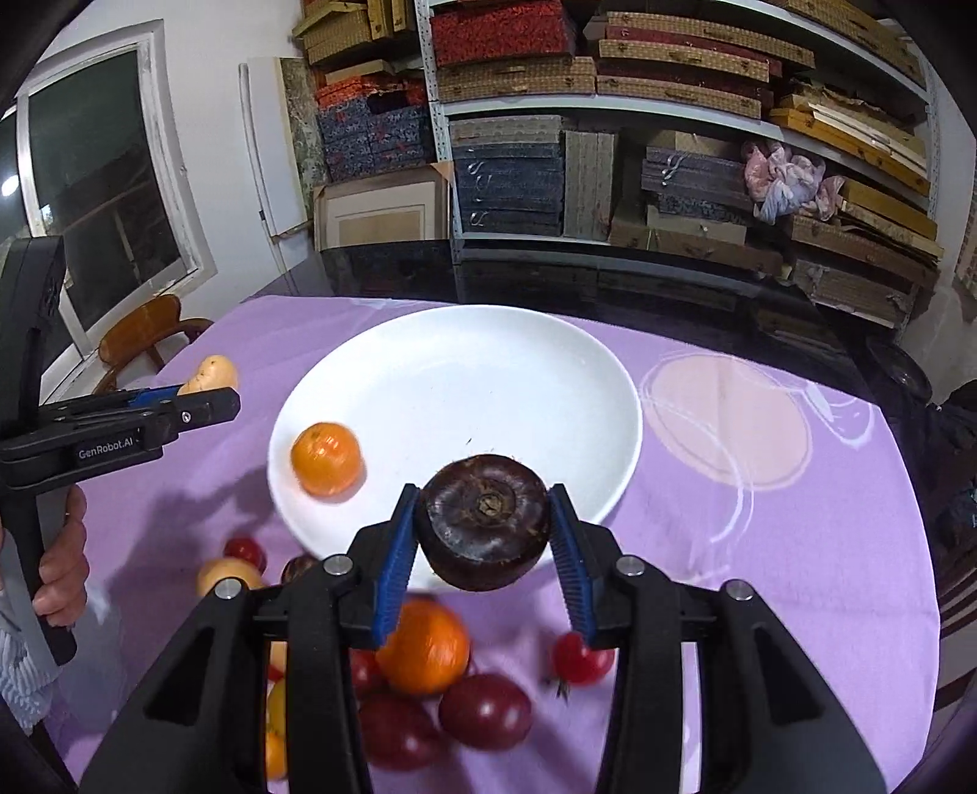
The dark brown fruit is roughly 41 millimeters across.
